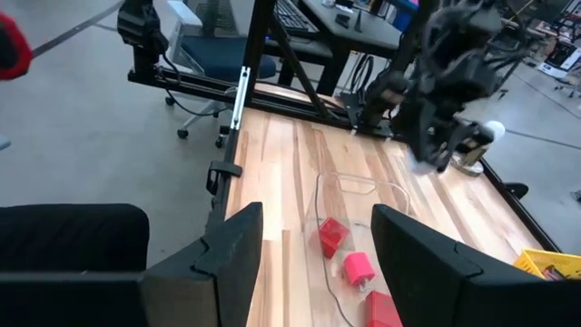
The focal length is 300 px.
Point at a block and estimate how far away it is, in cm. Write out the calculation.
Location: (359, 272)
Endpoints: (345, 274), (369, 263)
Span in pixels = √((369 - 345)² + (274 - 263)²) = 26 px
Physical span ≈ 4.1 cm
Distance from the camera = focal length · physical span / span in pixels = 300 · 4.1 / 26 = 47.3 cm
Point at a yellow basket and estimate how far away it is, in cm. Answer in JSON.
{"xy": [536, 259], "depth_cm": 57.5}
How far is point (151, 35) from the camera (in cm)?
66.9
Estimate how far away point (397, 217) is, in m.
0.092
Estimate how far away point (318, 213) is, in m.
0.568
